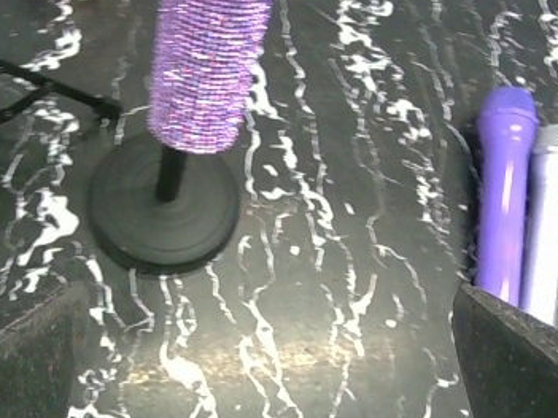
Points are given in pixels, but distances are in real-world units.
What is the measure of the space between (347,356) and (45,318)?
35.1 centimetres

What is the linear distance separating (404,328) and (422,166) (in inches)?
5.67

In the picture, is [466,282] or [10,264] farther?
[466,282]

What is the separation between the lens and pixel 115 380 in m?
0.405

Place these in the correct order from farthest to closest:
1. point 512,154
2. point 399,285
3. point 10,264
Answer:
point 512,154, point 399,285, point 10,264

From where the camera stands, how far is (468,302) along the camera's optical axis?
0.456 ft

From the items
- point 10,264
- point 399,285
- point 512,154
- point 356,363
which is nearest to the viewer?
point 10,264

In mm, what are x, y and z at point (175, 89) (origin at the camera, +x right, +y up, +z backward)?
(-38, 44, -230)

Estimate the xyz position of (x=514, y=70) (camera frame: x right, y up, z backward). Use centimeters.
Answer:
(22.7, 13.3, -60.3)

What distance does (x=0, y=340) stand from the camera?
0.102 metres

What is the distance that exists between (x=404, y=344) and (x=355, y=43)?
0.273 meters

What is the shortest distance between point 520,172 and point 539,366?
17.39 inches

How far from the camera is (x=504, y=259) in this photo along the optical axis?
477 millimetres

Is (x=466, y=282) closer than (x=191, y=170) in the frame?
No

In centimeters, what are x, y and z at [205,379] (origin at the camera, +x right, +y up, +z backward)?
(-4.9, -11.5, -41.9)

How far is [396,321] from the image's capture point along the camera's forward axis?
0.469 metres

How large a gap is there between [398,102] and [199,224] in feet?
0.725

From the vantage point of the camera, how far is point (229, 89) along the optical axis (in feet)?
0.754

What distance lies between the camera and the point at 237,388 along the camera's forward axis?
421 mm

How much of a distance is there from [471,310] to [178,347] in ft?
1.038

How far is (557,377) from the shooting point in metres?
0.095

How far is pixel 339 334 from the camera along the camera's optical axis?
0.454 meters
